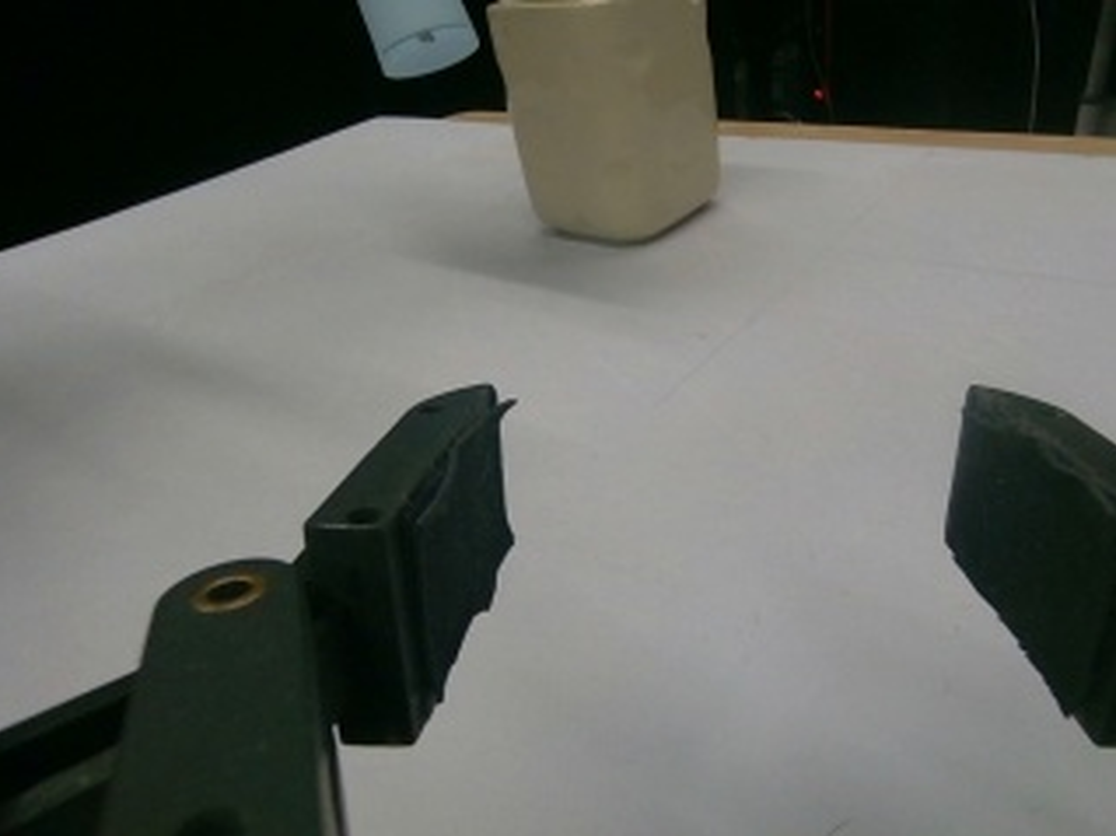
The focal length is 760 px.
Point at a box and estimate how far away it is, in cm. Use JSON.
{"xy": [613, 113], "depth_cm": 32.6}
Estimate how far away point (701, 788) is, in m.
0.146
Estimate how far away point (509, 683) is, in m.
0.171
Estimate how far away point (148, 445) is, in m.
0.272
